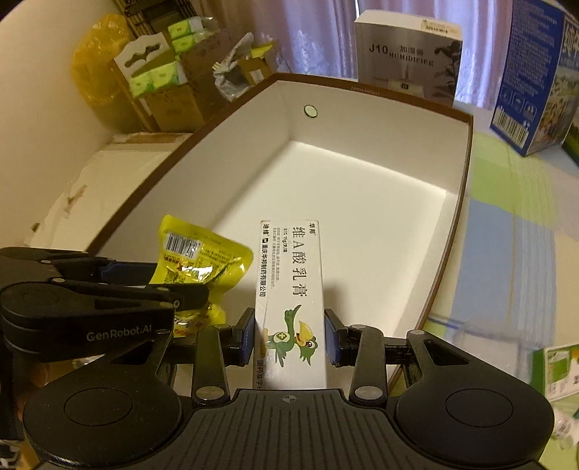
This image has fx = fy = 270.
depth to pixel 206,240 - 19.1 cm
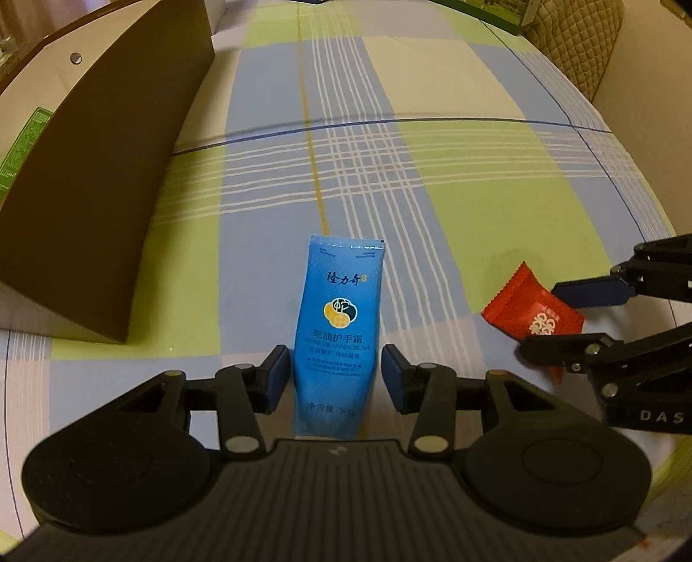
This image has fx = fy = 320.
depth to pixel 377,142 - 23.7 cm
